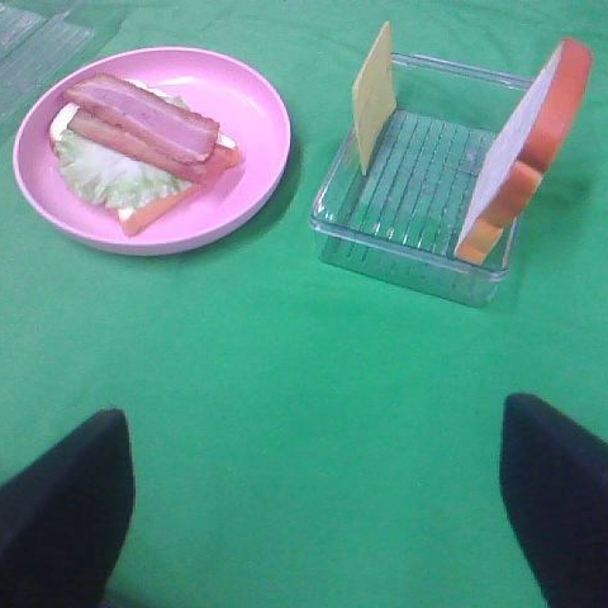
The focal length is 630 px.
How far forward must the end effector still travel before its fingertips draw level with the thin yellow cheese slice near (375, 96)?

41.1 centimeters

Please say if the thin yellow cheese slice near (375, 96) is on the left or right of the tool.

right

